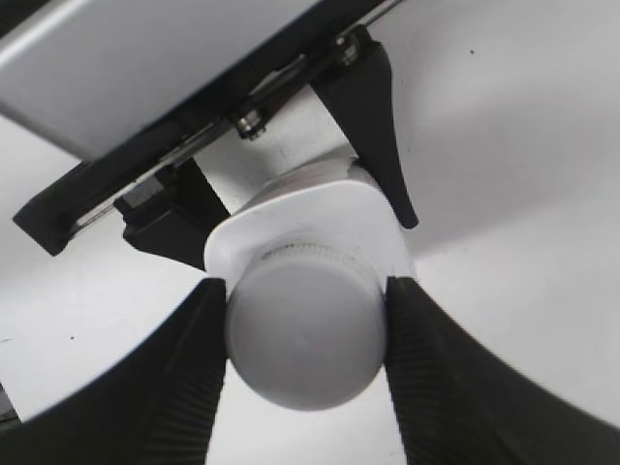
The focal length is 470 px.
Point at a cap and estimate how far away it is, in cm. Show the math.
Pixel: (305, 340)
Edges: (306, 241), (306, 409)
Span in pixels = 409 - 241 = 168 px
Real span ≈ 3.5 cm
Distance from the camera = focal length · real span / span in pixels = 470 · 3.5 / 168 = 9.8 cm
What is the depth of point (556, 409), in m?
0.067
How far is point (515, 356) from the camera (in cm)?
22.2
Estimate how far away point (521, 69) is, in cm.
19.8
